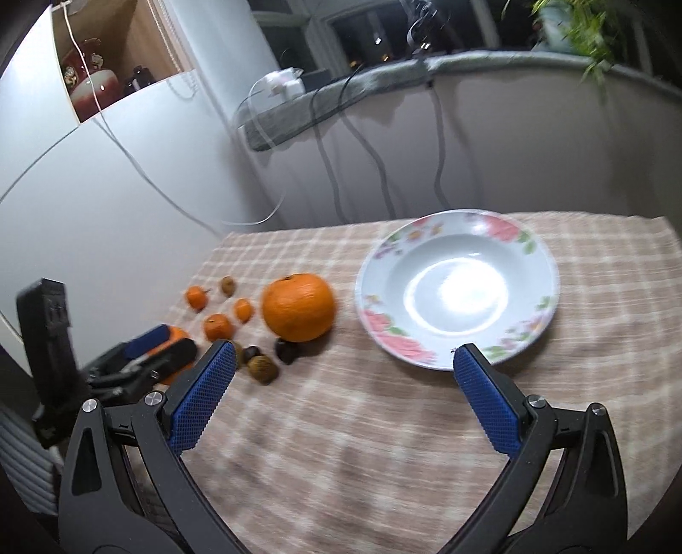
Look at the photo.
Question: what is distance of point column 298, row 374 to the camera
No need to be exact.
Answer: 23 cm.

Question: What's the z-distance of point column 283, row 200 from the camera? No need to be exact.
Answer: 64 cm.

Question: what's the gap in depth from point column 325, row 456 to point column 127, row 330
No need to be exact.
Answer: 18 cm.

